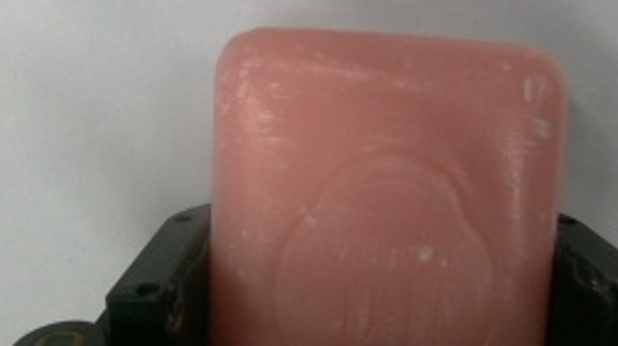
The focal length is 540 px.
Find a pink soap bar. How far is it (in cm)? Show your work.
Pixel: (391, 133)
Edges: (213, 270), (548, 281)
Apparent size = √((548 - 213)² + (281 - 270)²) = 335 px
Real size ≈ 4.6 cm
Distance from the camera = focal length × real size / apparent size = 540 × 4.6 / 335 = 7.4 cm
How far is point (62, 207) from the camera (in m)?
0.108
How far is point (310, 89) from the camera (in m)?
0.068
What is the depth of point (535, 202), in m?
0.069
